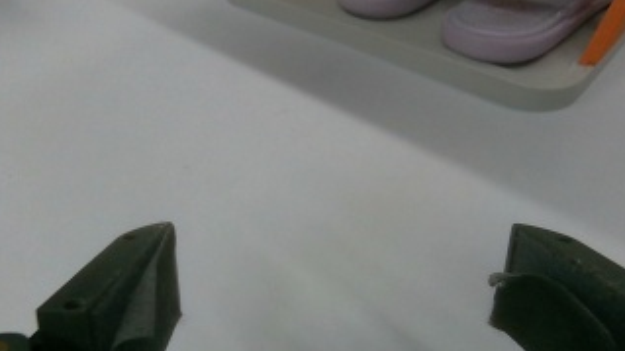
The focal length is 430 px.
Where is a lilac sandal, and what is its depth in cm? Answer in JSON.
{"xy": [520, 14], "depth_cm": 20.4}
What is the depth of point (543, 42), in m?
0.196
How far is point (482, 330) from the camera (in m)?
0.133
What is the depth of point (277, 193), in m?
0.177
